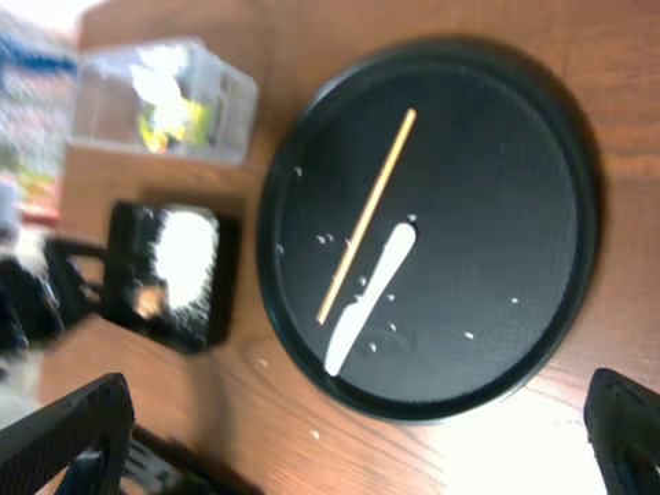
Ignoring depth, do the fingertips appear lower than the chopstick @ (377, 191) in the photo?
yes
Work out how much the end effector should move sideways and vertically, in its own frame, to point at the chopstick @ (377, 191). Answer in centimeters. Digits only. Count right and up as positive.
(1.6, -7.0)
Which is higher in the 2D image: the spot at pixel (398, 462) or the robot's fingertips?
the robot's fingertips
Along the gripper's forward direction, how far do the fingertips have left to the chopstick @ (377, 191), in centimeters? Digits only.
37.0
